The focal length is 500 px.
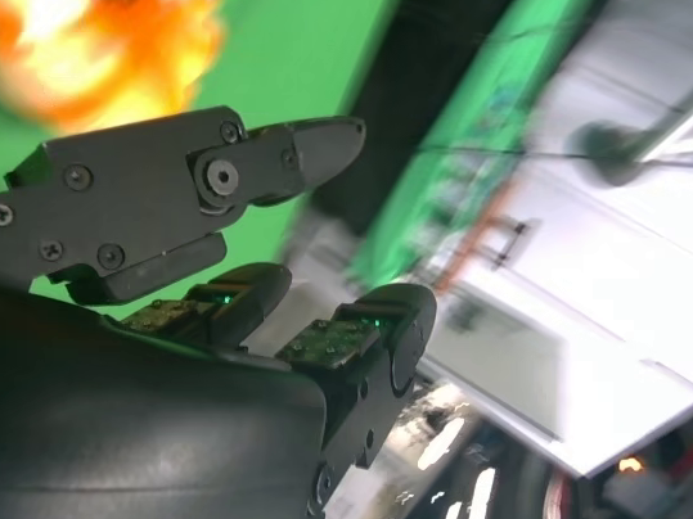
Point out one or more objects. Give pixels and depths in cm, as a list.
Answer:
- blurred bread [86, 26]: 17.6 cm

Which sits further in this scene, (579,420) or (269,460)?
(579,420)

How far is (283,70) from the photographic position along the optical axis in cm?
39.6

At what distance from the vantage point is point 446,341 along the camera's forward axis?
123.9 cm

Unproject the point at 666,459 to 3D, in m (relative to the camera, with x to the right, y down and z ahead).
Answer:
(2.388, 1.494, 3.771)

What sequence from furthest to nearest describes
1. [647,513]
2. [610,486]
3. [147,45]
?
1. [610,486]
2. [647,513]
3. [147,45]

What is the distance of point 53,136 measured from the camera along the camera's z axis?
24.6cm

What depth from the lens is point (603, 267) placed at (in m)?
1.90

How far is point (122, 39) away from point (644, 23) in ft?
5.27

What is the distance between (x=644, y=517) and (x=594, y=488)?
0.65 m

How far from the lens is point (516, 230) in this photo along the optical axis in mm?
1094

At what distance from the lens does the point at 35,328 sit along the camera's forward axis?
0.07m

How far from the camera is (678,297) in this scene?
6.032 ft

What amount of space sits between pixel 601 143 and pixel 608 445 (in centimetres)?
137.3

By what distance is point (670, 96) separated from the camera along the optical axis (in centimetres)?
160.6

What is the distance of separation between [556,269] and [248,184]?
79.46 inches

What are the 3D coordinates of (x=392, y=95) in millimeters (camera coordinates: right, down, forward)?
(70, -250, 760)

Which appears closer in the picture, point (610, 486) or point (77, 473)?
point (77, 473)
